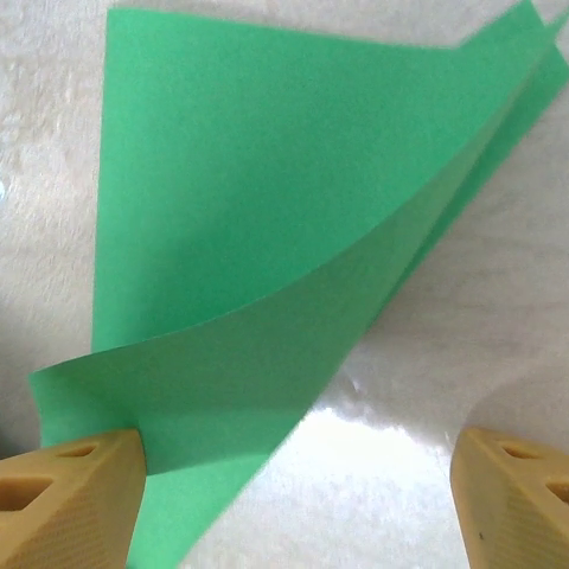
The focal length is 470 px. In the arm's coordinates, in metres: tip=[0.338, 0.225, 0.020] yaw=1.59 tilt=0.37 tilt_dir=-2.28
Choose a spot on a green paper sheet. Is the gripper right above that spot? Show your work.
Green paper sheet: at (287, 168)
Where the gripper would land: (311, 427)
Offset right in the image ≈ -0.004 m
Offset up in the image ≈ 0.055 m
Image right, in the arm's axes = (cos(yaw), sin(yaw)) = (cos(1.59), sin(1.59)) = (-0.019, 1.000)
Image up, in the arm's axes = (-sin(yaw), cos(yaw)) = (-1.000, -0.019)
Move = offset right · image right + offset up · image up = -0.004 · (-0.019, 1.000) + 0.055 · (-1.000, -0.019) = (-0.055, -0.005) m
Target = tip + move = (0.338, 0.225) + (-0.055, -0.005) = (0.283, 0.220) m
Distance to move = √((-0.055)² + (-0.005)²) = 0.055 m
Lined up (within 0.02 m)? 0.055 ≥ 0.02, so no
